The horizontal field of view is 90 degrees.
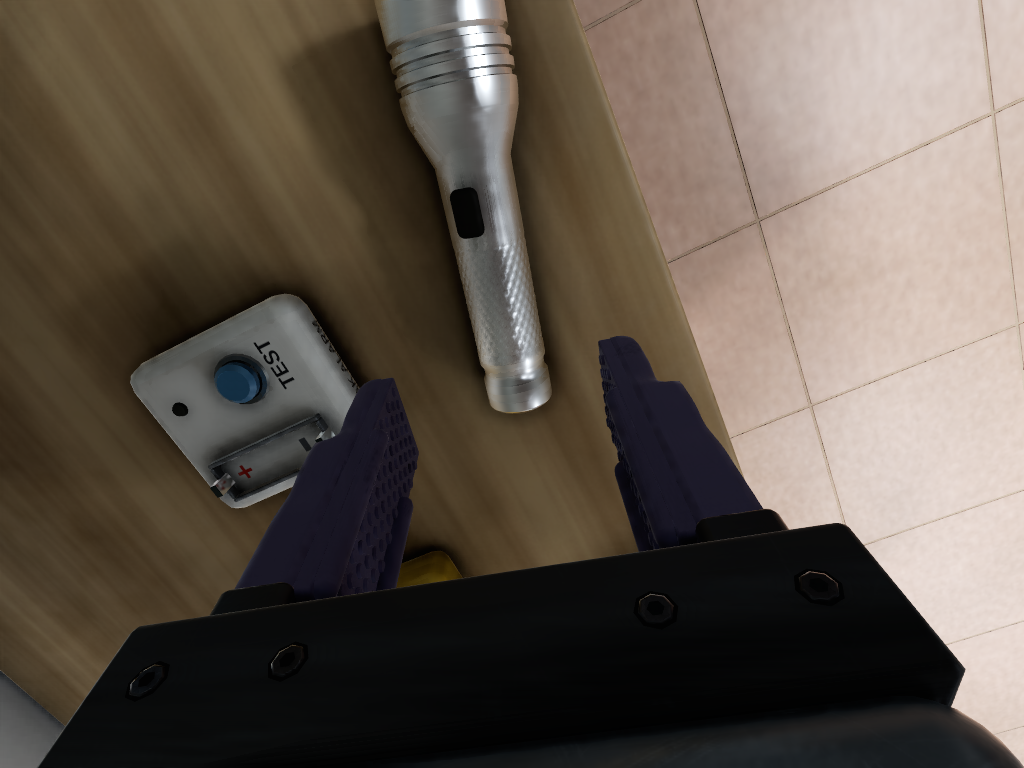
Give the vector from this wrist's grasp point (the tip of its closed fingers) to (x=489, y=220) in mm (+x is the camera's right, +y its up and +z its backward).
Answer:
(-6, 67, -41)

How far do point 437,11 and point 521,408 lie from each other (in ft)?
0.48

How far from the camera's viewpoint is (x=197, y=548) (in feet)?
0.96

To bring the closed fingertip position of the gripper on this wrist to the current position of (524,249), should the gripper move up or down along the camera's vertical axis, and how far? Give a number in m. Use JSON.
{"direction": "up", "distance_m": 0.059}

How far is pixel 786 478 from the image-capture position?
1.27 metres

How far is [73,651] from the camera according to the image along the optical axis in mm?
322

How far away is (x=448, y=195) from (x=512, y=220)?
0.03 meters

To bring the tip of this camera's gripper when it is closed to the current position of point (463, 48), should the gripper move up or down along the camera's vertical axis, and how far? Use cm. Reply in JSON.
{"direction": "up", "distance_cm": 11.3}

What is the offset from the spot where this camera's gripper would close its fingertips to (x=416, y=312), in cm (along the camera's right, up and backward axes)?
(-4.2, 3.8, -8.9)

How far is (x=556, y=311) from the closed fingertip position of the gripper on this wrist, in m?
0.10

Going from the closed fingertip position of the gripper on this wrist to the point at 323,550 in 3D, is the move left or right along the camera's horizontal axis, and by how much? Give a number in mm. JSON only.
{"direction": "left", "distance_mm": 31}

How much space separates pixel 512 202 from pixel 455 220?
0.92 inches

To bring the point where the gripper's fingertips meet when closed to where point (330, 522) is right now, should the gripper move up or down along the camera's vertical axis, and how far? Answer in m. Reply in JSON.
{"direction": "down", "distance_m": 0.022}

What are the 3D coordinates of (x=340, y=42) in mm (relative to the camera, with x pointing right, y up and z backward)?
(-68, 134, -202)

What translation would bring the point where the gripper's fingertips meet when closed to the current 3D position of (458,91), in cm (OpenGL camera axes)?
(-1.5, 10.2, -1.7)

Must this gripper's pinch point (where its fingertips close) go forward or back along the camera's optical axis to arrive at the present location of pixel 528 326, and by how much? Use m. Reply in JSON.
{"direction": "forward", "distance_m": 0.063}

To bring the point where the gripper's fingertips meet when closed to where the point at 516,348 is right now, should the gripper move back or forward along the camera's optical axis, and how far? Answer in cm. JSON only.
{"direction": "forward", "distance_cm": 6.4}

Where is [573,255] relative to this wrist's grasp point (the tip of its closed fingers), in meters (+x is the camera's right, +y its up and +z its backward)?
(0.030, 0.063, -0.079)

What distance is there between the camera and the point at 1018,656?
4.901ft

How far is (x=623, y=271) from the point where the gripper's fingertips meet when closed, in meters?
0.11
